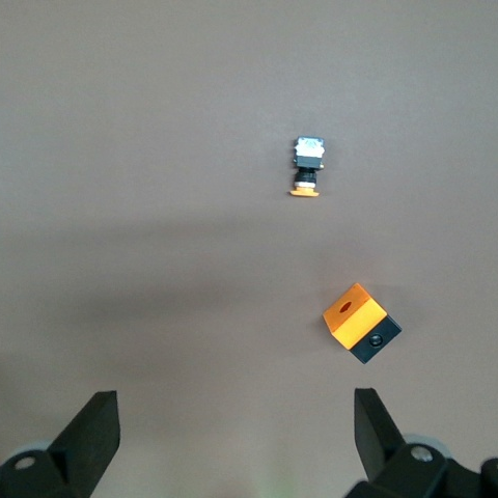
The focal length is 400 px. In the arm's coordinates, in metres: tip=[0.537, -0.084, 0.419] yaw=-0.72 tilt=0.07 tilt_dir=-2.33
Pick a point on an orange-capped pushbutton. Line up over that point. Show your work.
Orange-capped pushbutton: pixel (307, 167)
Going straight down, the gripper lands at: (253, 238)
Error right in the image ≈ 0.074 m
Error up in the image ≈ 0.098 m
Image right, in the arm's axes = (cos(yaw), sin(yaw)) = (cos(-0.72), sin(-0.72)) = (0.752, -0.659)
Image up, in the arm's axes = (-sin(yaw), cos(yaw)) = (0.659, 0.752)
Move = error right · image right + error up · image up = 0.074 · (0.752, -0.659) + 0.098 · (0.659, 0.752) = (0.120, 0.025) m
Goal = tip + move = (0.537, -0.084) + (0.120, 0.025) = (0.657, -0.059) m
Length of the move = √(0.120² + 0.025²) = 0.123 m
Lined up to begin with (within 0.02 m)? 0.123 ≥ 0.02, so no
